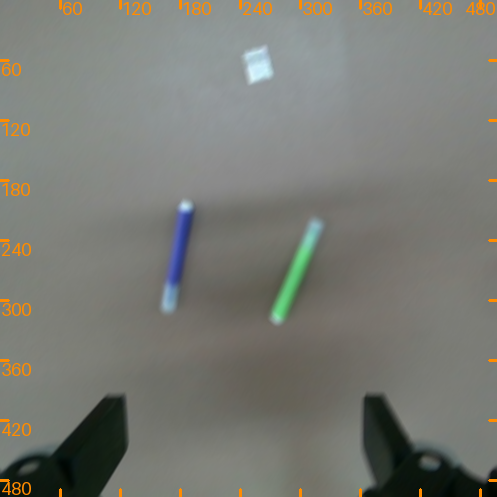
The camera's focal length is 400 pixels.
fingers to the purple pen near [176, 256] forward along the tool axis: 30.2 cm.
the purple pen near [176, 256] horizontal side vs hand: Left.
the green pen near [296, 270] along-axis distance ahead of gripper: 30.7 cm.
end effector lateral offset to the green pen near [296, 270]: Right: 4.0 cm.
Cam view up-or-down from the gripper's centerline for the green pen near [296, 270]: Up.
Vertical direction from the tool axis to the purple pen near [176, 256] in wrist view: Up.
